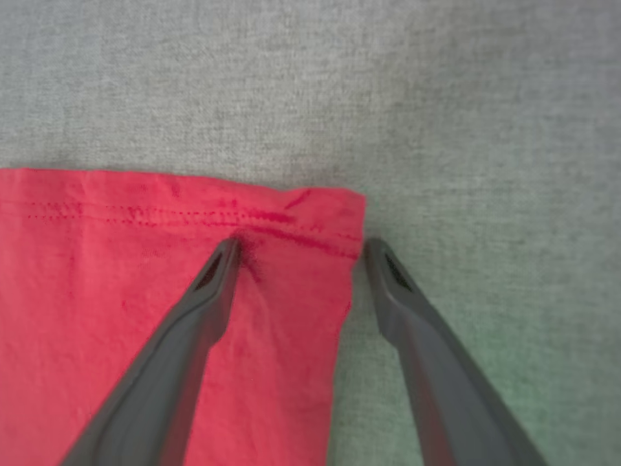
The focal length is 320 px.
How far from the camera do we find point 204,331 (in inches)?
3.06

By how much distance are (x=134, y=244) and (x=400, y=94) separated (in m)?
0.111

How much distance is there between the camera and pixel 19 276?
0.445 ft

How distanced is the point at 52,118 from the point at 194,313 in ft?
0.386

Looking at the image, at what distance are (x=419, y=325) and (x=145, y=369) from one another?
6.0 centimetres

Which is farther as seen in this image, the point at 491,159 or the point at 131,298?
the point at 131,298

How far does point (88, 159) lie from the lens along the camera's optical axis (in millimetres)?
124

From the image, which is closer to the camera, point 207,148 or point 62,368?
point 207,148

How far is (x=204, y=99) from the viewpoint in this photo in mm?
111

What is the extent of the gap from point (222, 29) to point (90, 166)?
2.98 inches

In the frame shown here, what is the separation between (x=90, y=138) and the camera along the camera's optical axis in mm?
123

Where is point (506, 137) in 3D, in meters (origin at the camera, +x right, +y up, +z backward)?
(0.057, 0.028, -0.092)

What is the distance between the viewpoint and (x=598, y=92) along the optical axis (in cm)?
8.7

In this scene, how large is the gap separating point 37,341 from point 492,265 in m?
0.187

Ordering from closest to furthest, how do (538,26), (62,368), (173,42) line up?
(538,26)
(173,42)
(62,368)

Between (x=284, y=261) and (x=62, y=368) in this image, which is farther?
(x=62, y=368)

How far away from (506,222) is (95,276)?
0.151 metres

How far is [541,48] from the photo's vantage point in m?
0.090

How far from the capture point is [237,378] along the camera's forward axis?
118mm

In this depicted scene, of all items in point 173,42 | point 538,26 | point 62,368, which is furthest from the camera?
point 62,368

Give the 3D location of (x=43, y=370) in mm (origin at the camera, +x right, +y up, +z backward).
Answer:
(-124, -64, -138)

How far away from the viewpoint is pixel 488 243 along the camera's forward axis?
95 millimetres

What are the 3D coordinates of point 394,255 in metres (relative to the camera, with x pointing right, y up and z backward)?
(0.025, -0.007, -0.096)
